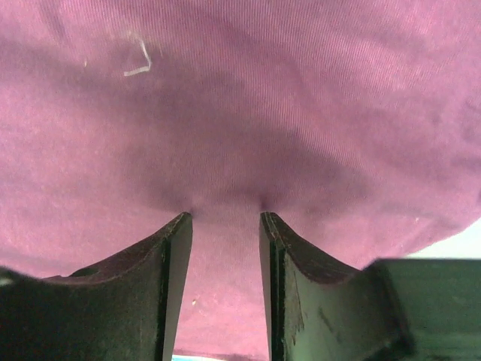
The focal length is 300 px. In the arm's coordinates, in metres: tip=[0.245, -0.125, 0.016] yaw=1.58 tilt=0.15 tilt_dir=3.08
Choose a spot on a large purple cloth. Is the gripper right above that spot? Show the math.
Large purple cloth: pixel (328, 114)
Going straight down, the gripper lands at: (225, 209)
Error right in the picture ≈ 0.042 m
Error up in the picture ≈ 0.056 m
Picture right, in the arm's axes = (cos(yaw), sin(yaw)) = (cos(1.58), sin(1.58)) = (-0.009, 1.000)
Picture up, in the arm's axes = (-sin(yaw), cos(yaw)) = (-1.000, -0.009)
Move = error right × picture right + error up × picture up = 0.042 × (-0.009, 1.000) + 0.056 × (-1.000, -0.009) = (-0.056, 0.041) m
Goal = tip + move = (0.245, -0.125) + (-0.056, 0.041) = (0.189, -0.084) m
Distance to move = √((-0.056)² + 0.041²) = 0.069 m
Lined up (within 0.02 m)? 0.069 ≥ 0.02, so no
